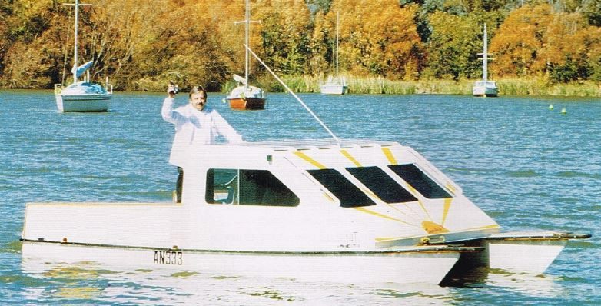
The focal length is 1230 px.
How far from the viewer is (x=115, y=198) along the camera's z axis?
25.0 metres

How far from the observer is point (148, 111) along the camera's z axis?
2758 inches

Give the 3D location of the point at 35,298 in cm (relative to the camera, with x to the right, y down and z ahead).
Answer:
(-326, 179, 1506)

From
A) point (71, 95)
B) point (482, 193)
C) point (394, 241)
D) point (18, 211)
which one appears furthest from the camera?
point (71, 95)

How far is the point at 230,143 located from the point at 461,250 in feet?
11.4

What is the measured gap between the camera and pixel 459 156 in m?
37.1

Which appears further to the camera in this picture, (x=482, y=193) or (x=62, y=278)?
(x=482, y=193)

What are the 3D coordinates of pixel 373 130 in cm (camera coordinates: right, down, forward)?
(317, -98, 5284)

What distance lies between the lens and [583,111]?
7231 centimetres

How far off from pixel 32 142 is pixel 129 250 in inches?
1143

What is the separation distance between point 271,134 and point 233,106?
23445 mm

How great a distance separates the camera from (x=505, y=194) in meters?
26.3

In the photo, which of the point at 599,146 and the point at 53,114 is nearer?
the point at 599,146

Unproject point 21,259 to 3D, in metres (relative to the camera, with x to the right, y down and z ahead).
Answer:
(-3.81, 1.46, 16.77)

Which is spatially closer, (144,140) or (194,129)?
(194,129)

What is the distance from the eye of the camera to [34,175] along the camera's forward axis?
98.6 ft

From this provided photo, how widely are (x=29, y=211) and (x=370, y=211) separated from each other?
453 cm

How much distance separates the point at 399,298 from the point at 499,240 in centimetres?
159

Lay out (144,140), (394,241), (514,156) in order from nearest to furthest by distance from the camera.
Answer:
(394,241) < (514,156) < (144,140)

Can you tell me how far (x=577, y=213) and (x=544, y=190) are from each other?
453cm

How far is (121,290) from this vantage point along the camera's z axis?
15.1 metres

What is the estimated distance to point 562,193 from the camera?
26672 mm

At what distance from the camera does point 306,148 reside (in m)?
15.1
